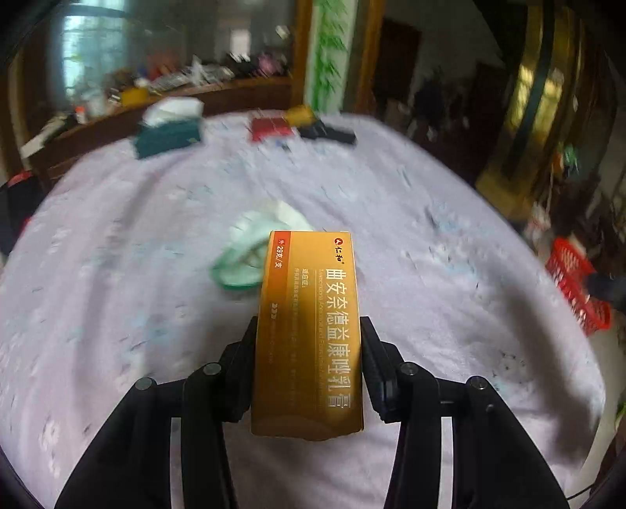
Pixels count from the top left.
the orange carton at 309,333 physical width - 4.6 centimeters
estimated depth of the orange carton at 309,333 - 10.1 centimeters
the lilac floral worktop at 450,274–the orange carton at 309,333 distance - 19.1 centimeters
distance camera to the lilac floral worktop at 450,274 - 22.2 centimeters
